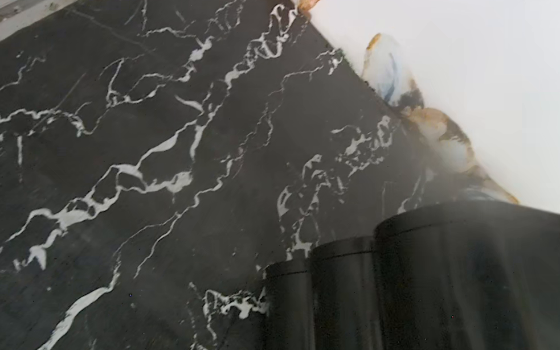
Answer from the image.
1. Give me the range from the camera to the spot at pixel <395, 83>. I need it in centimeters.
It's roughly 44.8 centimeters from the lens.
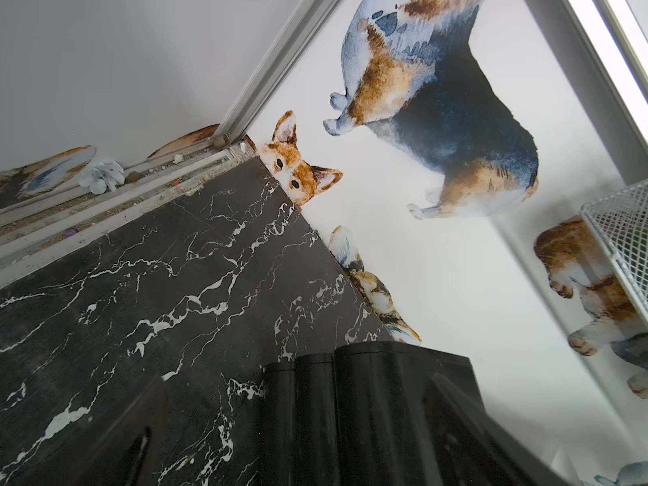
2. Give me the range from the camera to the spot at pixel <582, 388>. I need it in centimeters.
It's roughly 50.1 centimeters from the lens.
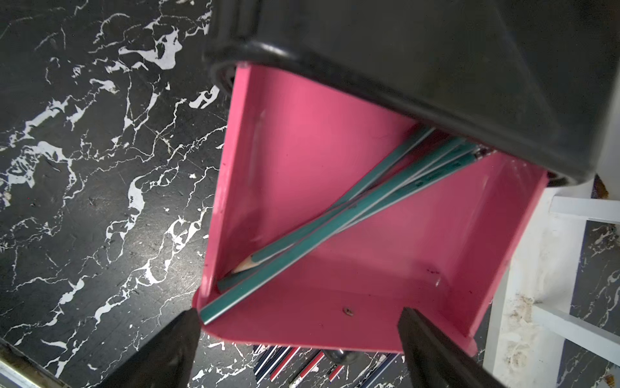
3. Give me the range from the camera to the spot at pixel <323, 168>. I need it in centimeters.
It's roughly 12.6 centimeters from the lens.
